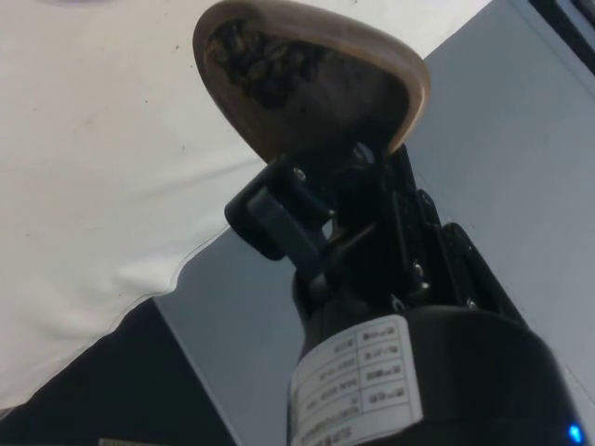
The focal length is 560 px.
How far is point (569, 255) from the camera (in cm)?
117.0
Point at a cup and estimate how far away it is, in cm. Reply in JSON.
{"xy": [312, 79], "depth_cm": 20.4}
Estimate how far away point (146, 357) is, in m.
1.335
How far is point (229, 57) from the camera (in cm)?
20.4
